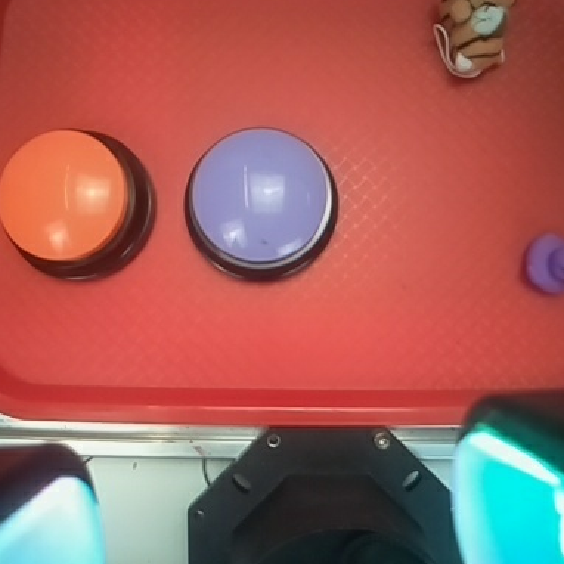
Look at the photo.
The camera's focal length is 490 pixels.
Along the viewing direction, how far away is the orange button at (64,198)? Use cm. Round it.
25cm

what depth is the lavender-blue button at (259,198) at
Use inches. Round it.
10in

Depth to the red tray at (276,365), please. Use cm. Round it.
29cm

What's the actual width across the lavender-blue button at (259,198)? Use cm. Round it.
8cm

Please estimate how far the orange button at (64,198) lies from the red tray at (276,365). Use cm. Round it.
15cm

